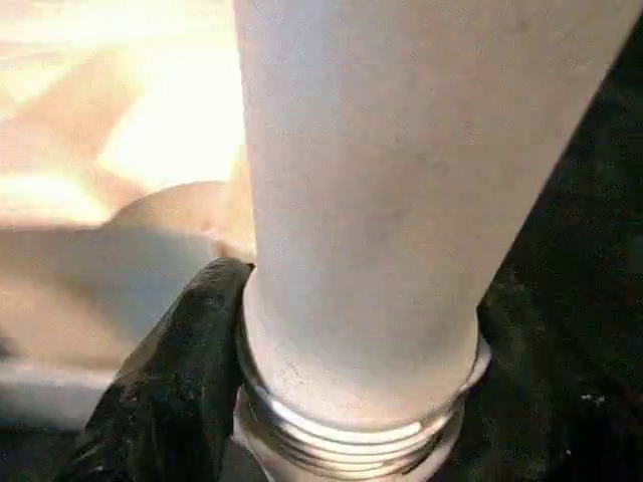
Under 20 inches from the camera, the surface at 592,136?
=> Yes
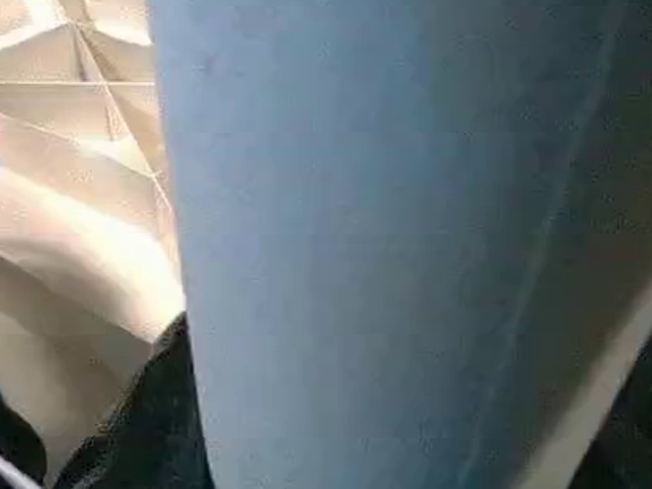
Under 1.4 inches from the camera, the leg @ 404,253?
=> No
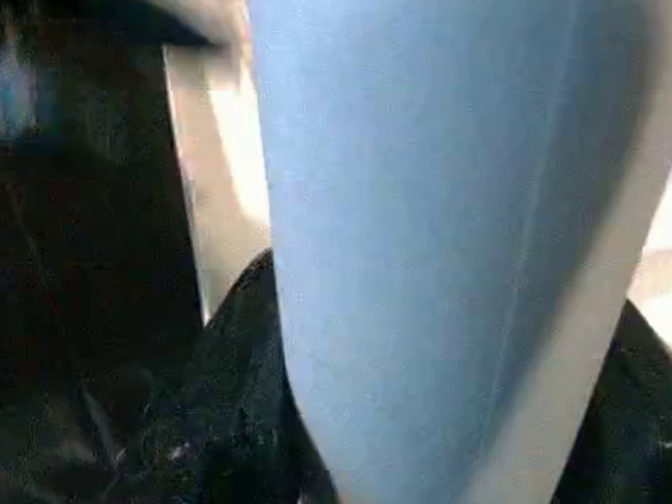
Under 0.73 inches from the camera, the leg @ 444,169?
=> No
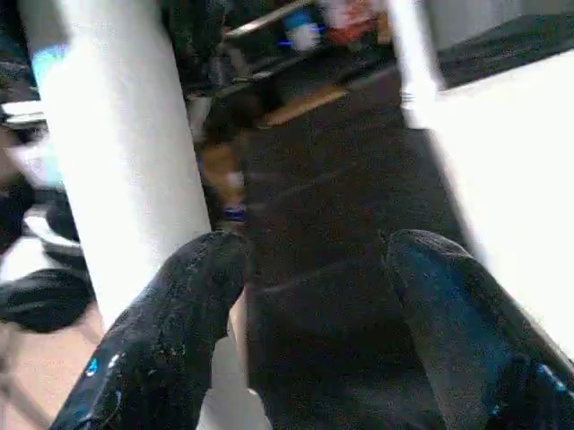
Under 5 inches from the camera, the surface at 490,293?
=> Yes
